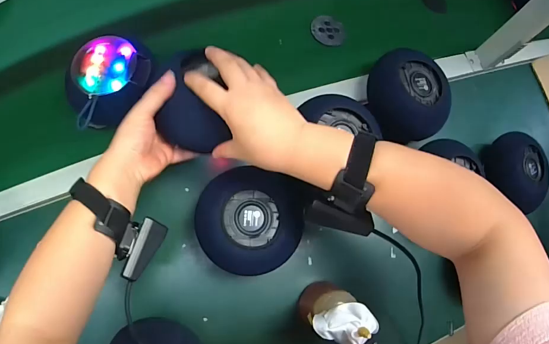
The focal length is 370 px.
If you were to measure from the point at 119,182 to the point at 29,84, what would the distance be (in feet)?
1.287

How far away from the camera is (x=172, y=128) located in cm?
40.4

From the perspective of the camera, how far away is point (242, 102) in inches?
13.57

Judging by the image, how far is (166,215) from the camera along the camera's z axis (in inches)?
19.56

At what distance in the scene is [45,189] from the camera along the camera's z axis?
18.45 inches

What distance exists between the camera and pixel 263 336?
472 millimetres

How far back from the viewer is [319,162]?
12.79 inches

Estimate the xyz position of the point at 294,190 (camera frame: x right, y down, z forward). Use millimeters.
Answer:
(24, 22, 443)

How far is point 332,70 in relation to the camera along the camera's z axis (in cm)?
56.1

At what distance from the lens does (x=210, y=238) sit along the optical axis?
417mm

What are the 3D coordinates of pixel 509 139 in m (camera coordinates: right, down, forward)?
(0.401, -0.060, 0.518)

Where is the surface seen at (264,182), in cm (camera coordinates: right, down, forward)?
(-1.2, 1.2, 43.6)

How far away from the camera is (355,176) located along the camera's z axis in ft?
1.036
